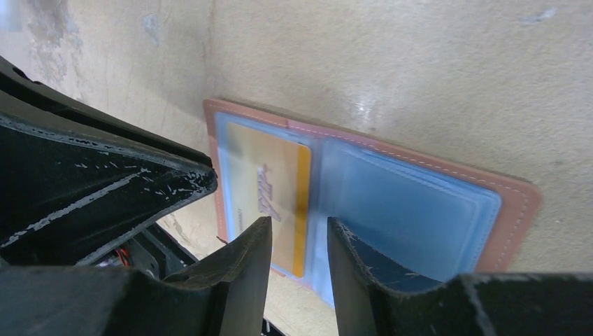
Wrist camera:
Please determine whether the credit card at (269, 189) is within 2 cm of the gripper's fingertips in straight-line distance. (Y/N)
N.
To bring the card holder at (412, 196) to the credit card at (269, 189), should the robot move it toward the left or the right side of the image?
Left.
